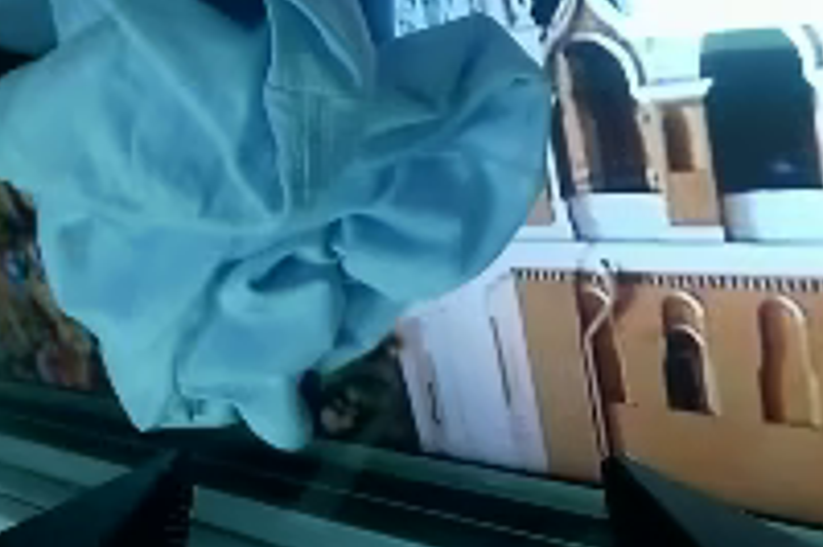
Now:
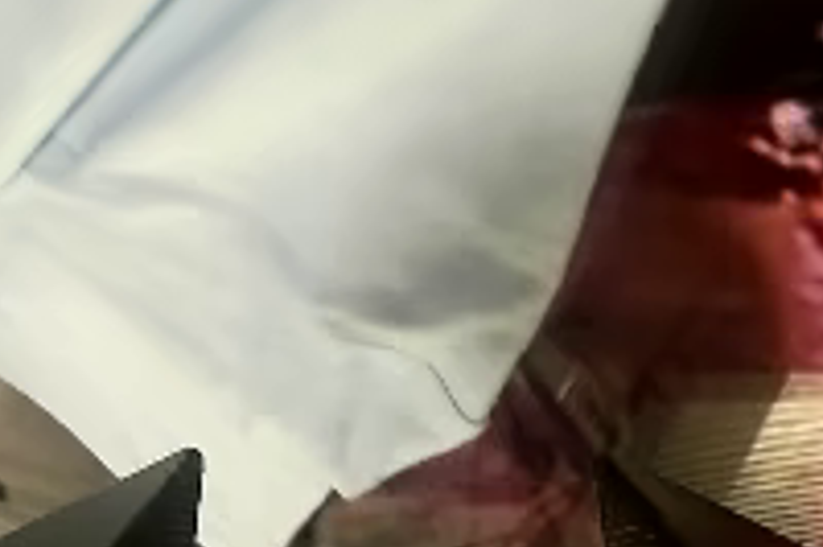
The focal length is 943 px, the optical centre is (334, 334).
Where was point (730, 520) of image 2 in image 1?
on the gripper
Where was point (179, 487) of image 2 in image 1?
on the gripper
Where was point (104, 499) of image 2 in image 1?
on the gripper
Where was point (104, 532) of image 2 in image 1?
on the gripper
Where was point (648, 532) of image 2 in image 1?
on the gripper
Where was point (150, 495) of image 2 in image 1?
on the gripper
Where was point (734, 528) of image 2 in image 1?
on the gripper
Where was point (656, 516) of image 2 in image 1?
on the gripper
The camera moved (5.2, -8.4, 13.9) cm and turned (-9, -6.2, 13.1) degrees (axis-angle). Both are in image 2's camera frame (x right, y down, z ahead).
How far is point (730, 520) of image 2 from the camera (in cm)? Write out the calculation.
Match in image 1: it moves with the camera, so can't triangulate
Depth ≈ 13.0 cm
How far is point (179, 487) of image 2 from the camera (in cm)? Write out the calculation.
Match in image 1: it moves with the camera, so can't triangulate
Depth ≈ 15.1 cm
